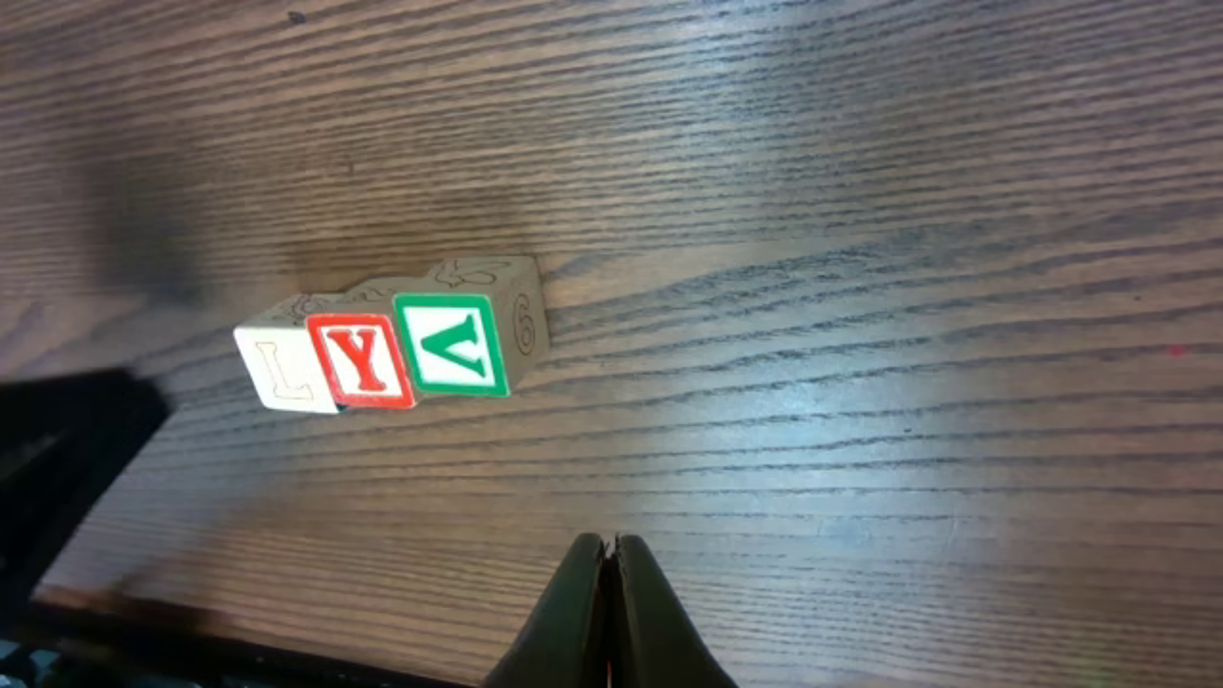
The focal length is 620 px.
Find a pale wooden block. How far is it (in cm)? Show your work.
Location: (274, 337)
Edge pixels: (285, 409), (287, 298)
Size in the image = sqrt((287 - 285)^2 + (409 - 298)^2) = 111 px
True size ≈ 3.5 cm
Depth = focal length * true size / size in the image = 620 * 3.5 / 111 = 19.5 cm
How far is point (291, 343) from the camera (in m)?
0.183
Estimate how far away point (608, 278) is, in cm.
17.5
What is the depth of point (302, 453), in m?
0.253
